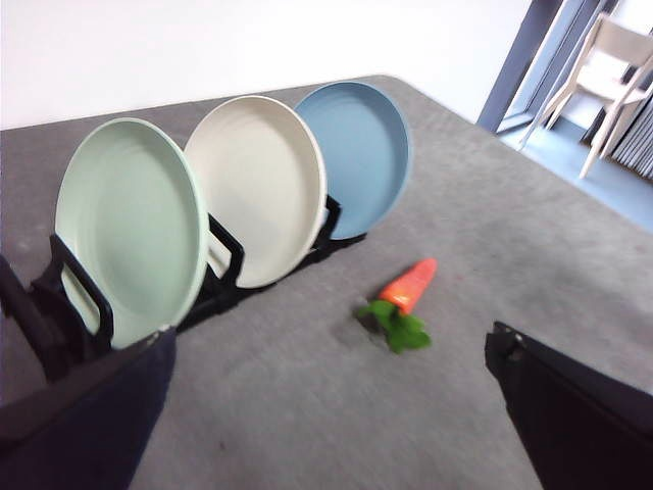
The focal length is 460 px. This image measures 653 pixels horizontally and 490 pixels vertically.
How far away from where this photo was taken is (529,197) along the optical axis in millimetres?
845

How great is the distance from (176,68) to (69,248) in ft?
1.376

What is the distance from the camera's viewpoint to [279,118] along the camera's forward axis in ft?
1.561

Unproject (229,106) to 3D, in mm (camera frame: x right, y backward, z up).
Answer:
(-111, -491, 147)

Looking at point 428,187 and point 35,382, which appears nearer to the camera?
point 35,382

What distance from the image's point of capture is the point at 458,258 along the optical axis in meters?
0.660

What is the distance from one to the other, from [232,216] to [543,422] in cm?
45.2

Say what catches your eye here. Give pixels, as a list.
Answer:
- chair (612, 61)

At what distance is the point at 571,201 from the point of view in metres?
0.872

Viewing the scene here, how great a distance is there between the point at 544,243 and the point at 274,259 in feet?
1.570

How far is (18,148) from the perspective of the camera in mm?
606

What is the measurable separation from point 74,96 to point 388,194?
473 mm

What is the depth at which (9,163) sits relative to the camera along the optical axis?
582mm

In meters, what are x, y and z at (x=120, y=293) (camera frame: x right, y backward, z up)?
(-0.198, -0.432, -0.044)

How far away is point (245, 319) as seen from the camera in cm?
49.8

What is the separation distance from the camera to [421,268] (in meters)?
0.587

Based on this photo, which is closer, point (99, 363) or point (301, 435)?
point (99, 363)

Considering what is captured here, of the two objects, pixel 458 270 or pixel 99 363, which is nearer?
pixel 99 363
